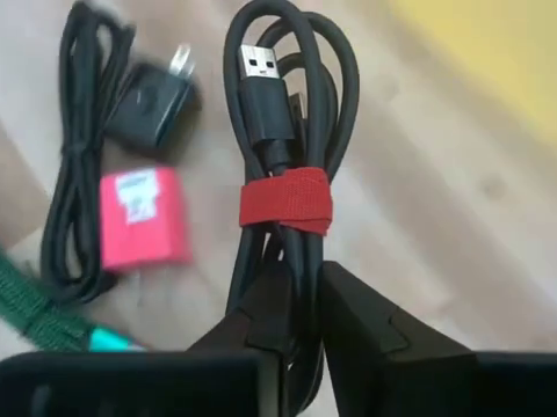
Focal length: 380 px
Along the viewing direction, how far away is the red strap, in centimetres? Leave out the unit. 10
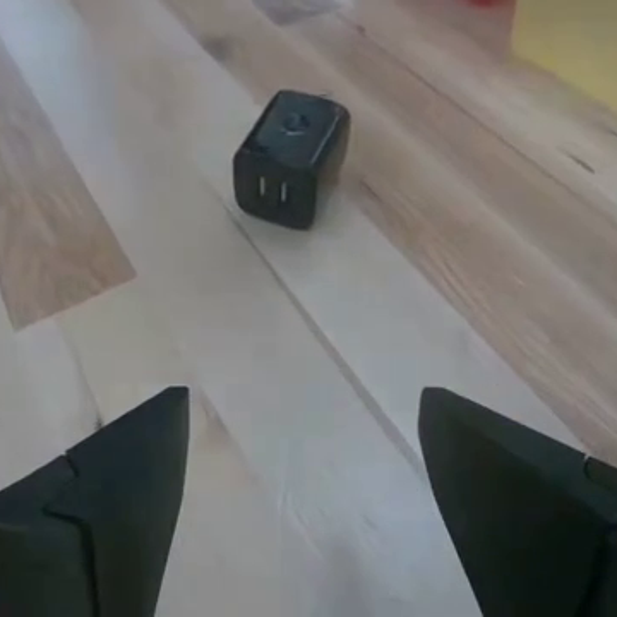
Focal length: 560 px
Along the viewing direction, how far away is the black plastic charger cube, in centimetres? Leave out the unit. 19
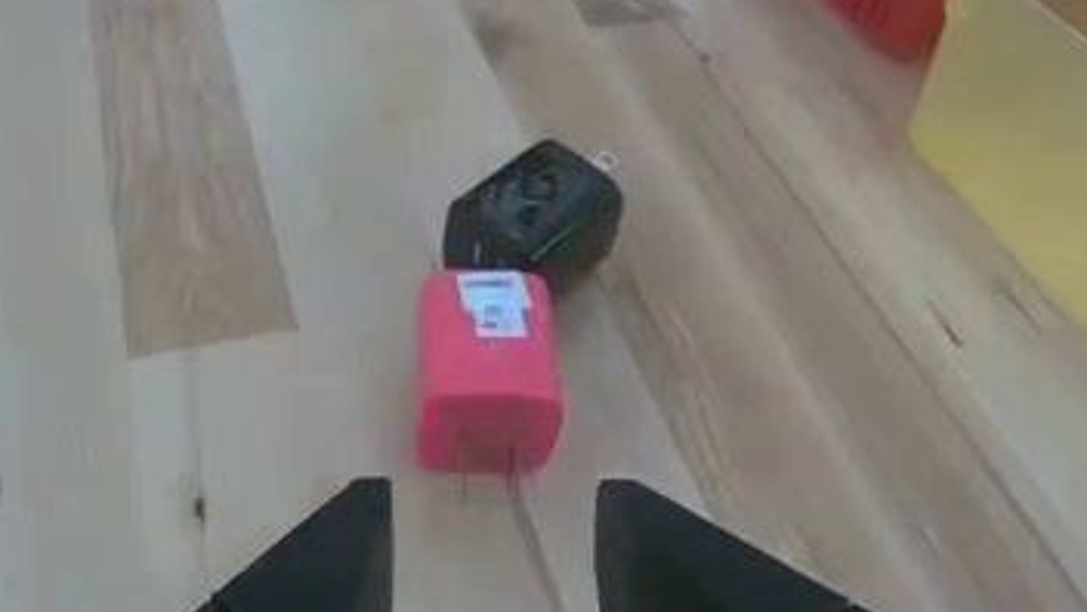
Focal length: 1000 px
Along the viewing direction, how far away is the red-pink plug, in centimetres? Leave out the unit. 23
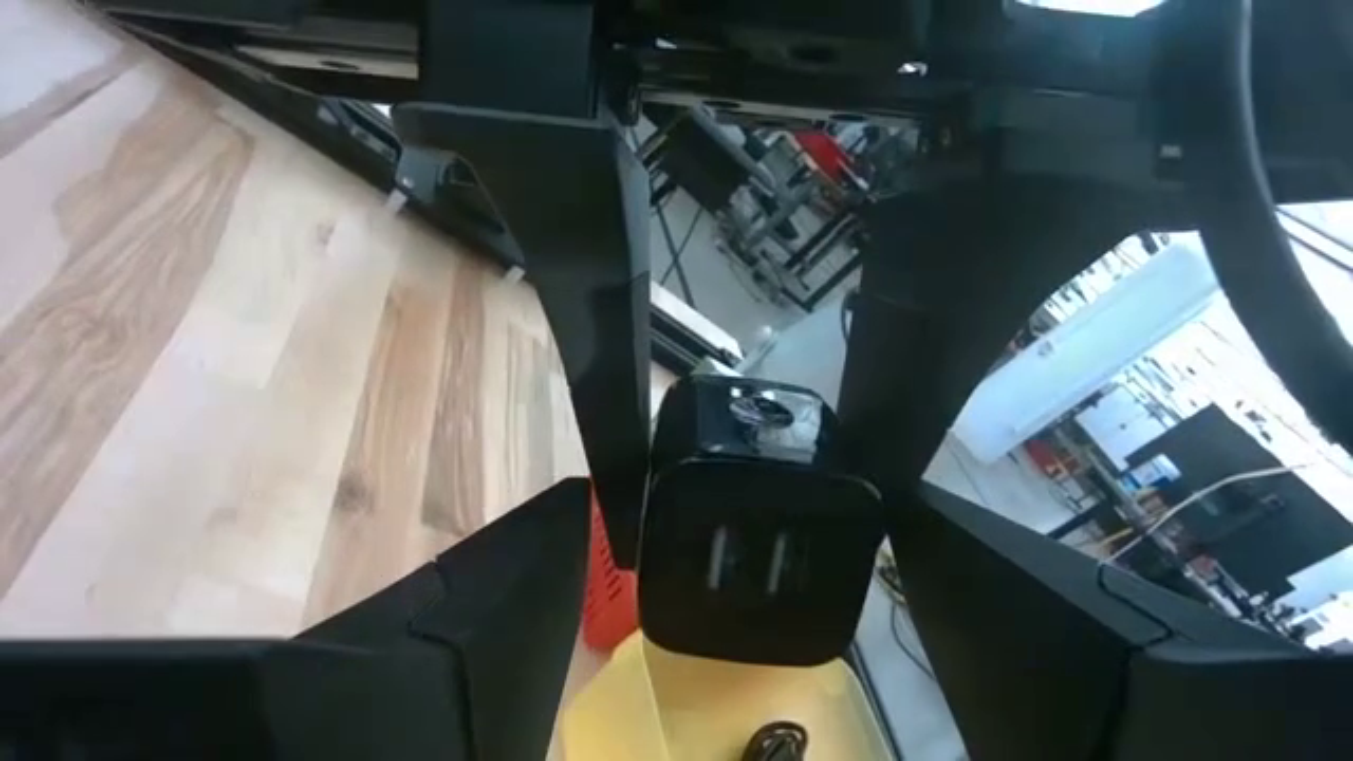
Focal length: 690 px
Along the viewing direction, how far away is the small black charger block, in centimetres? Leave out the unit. 9
